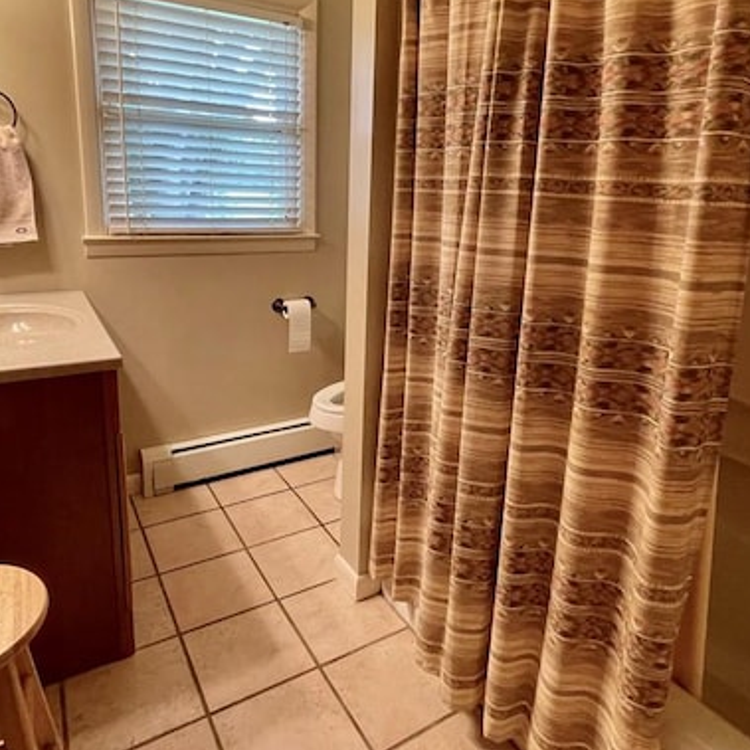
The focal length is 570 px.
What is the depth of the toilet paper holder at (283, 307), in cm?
261.9
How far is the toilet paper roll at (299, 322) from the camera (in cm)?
260.9
